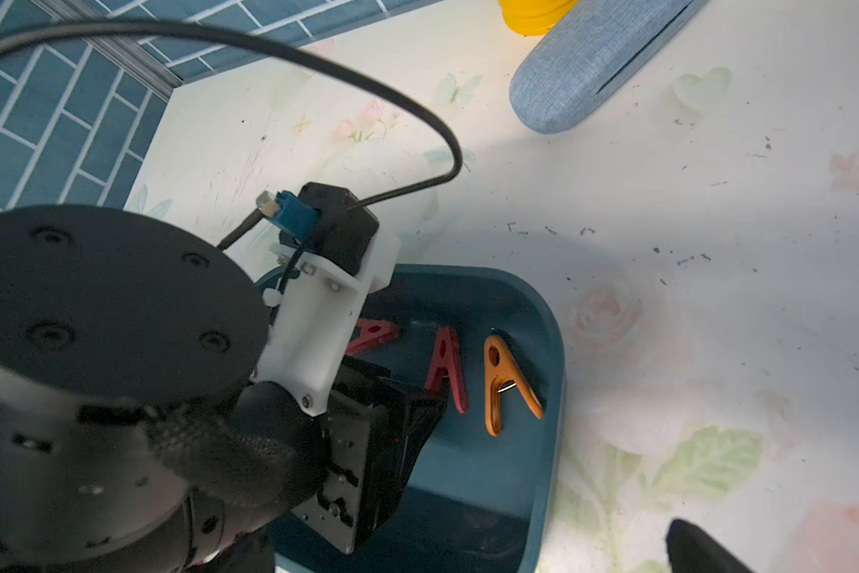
> camera to the orange clothespin at column 503, row 369 distance pls
1: 10.1 inches 2: 20.1 inches 3: 40.0 inches
1: 10.1 inches
> Should the jaws be shifted right to match up with the orange clothespin at column 503, row 369?
1: Yes 2: No
1: Yes
> How far does the red clothespin at column 446, row 349 sit to either side of the jaws? In inches, please.
Left: 0.4 inches.
> How far ahead along the tool axis is the red clothespin at column 446, row 349 from the TCP?
1: 34.9 inches 2: 12.0 inches 3: 20.5 inches 4: 7.0 inches
4: 7.0 inches
